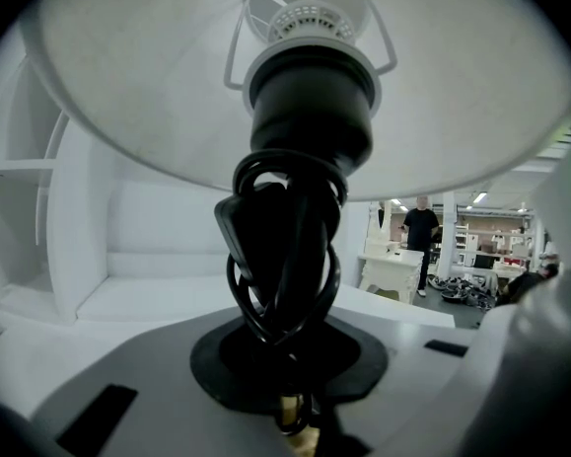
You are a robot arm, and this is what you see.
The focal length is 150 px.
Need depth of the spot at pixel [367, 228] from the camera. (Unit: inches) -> 51.2 in
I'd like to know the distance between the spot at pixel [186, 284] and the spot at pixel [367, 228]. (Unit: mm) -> 1416 mm
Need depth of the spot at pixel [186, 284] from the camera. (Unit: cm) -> 35.6 cm
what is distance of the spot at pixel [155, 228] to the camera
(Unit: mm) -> 358 mm
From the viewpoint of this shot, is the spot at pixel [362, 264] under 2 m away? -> yep
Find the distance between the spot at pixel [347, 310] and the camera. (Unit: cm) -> 30.4 cm
